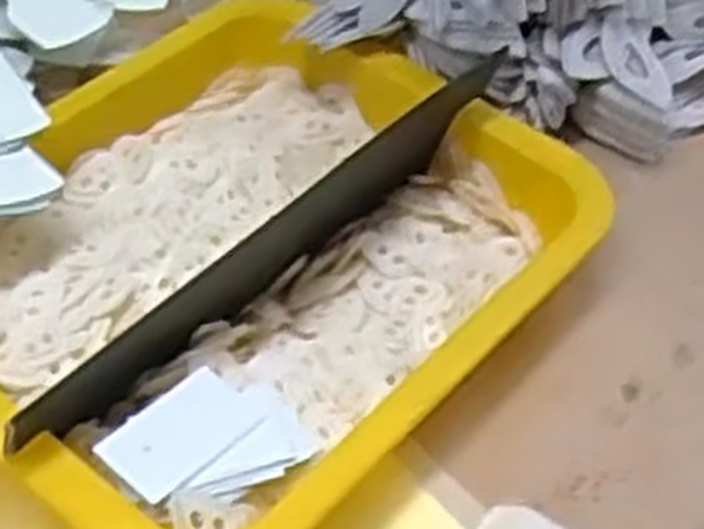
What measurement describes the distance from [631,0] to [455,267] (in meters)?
0.155

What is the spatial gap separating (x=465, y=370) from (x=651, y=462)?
79 mm

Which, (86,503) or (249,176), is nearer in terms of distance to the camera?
(86,503)

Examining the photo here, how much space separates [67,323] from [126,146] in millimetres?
94

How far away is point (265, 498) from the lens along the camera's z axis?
0.384 meters

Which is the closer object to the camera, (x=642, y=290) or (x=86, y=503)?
(x=86, y=503)

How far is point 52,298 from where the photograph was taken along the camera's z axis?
445mm

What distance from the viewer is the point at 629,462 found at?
44.7 cm

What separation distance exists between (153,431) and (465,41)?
9.01 inches

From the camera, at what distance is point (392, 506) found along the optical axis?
42.3cm

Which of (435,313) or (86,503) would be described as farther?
(435,313)

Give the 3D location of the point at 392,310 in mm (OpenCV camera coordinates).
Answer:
(15, 17, 471)

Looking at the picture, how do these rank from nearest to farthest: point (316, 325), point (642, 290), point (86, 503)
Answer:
point (86, 503) → point (316, 325) → point (642, 290)

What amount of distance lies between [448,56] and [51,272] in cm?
19.2

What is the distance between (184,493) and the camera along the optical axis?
0.375 meters

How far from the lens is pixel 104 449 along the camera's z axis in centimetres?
38.0

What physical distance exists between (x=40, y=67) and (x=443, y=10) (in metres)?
0.168

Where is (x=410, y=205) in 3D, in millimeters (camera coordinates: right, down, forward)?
(23, -24, 504)

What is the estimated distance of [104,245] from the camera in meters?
0.464

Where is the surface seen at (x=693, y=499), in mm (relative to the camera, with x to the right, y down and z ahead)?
(116, 80, 438)

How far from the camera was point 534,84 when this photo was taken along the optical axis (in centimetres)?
53.5

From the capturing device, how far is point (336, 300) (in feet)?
1.544

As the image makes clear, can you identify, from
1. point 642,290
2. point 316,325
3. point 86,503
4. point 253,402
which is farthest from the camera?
point 642,290
